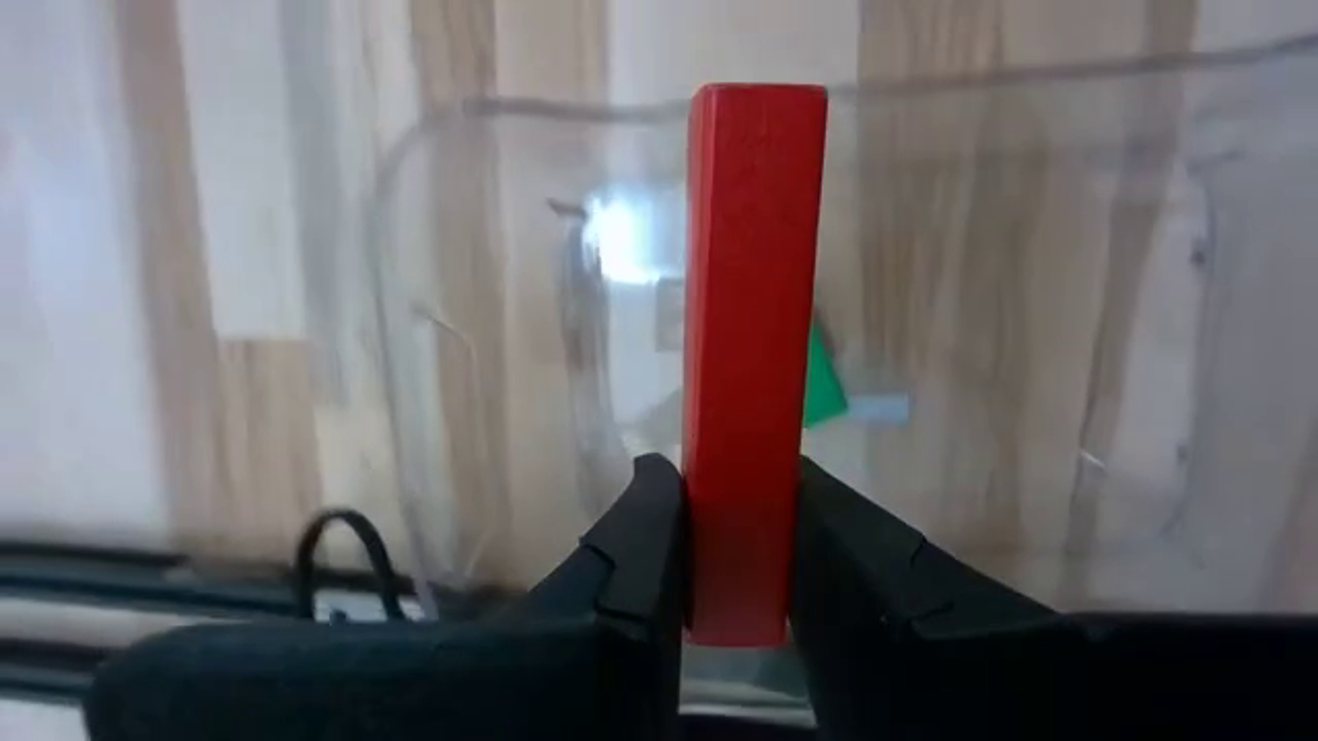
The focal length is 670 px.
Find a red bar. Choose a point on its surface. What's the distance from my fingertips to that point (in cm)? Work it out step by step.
Where the fingertips would meet: pixel (727, 494), depth: about 11.0 cm
Red bar: pixel (756, 122), depth: about 7.9 cm
Forward = object depth - fingertip depth = 7.9 - 11.0 = -3.1 cm
Right of the fingertips: about 0.1 cm
Down from the fingertips: about -4.9 cm
Straight-line distance = sqrt(forward^2 + right^2 + down^2) = sqrt((-3.1)^2 + 0.1^2 + (-4.9)^2) = 5.8 cm
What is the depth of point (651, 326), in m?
0.258
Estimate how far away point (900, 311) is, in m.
0.245
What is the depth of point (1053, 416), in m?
0.247
